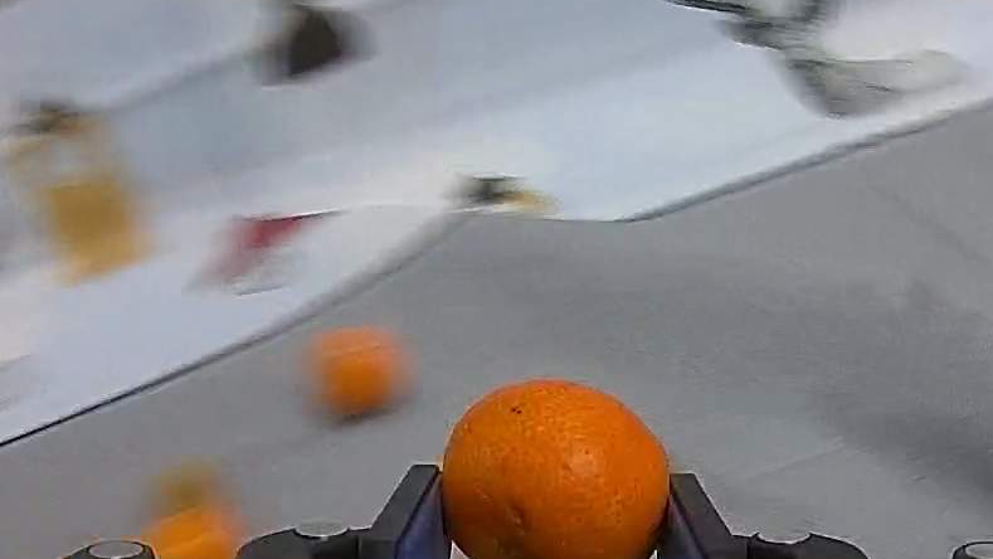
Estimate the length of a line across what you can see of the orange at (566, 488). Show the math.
True size ≈ 3.1 cm
Endpoints: (444, 458), (664, 513)
Size in pixels = √((664 - 444)² + (513 - 458)²) = 227 px
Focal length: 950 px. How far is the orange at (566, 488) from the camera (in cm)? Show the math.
Depth = focal length · true size / size in pixels = 950 · 3.1 / 227 = 13.0 cm
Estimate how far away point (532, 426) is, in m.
0.126
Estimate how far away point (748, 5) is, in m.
0.576
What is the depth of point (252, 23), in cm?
51.1
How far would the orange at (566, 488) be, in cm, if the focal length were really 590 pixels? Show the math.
Depth = focal length · true size / size in pixels = 590 · 3.1 / 227 = 8.1 cm
